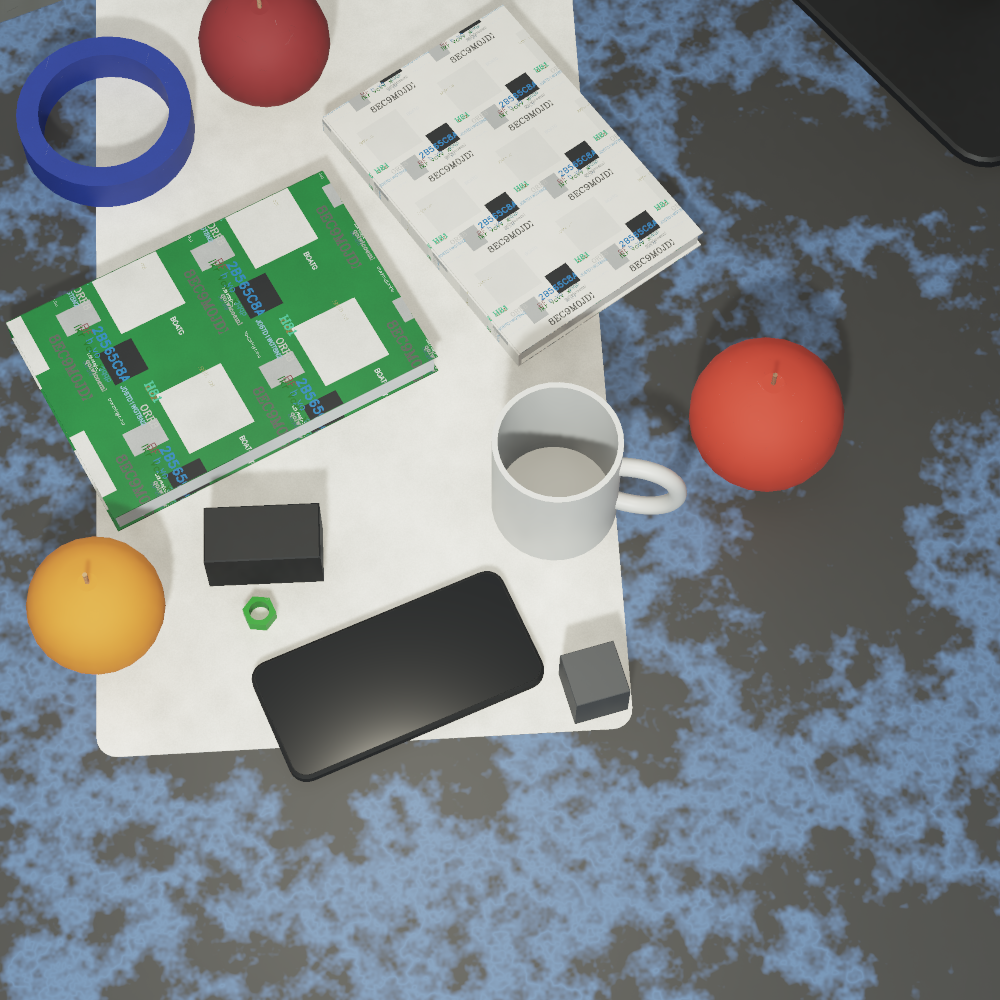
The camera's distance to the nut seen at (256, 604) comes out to 145 cm.
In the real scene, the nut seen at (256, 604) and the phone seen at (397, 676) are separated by 9 cm, point to point.
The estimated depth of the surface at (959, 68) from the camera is 158 cm.
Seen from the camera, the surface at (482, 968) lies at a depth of 137 cm.
